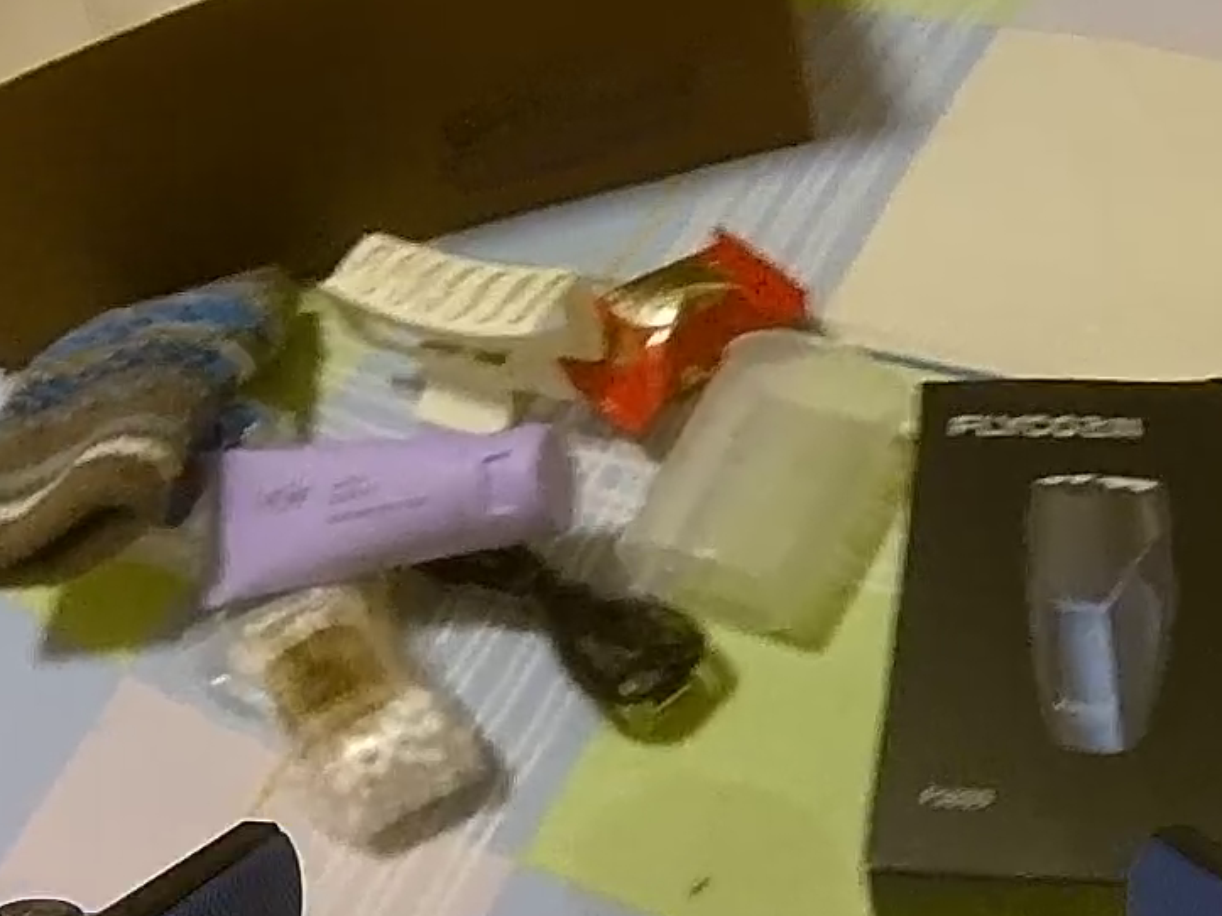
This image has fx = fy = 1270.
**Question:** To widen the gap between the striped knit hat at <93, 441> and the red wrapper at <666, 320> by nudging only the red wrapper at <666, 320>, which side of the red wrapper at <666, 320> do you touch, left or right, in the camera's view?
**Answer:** Left

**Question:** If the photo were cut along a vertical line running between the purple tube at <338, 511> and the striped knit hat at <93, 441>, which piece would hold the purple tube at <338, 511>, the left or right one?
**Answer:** Right

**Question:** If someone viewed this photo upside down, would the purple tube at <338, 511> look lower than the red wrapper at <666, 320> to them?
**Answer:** No

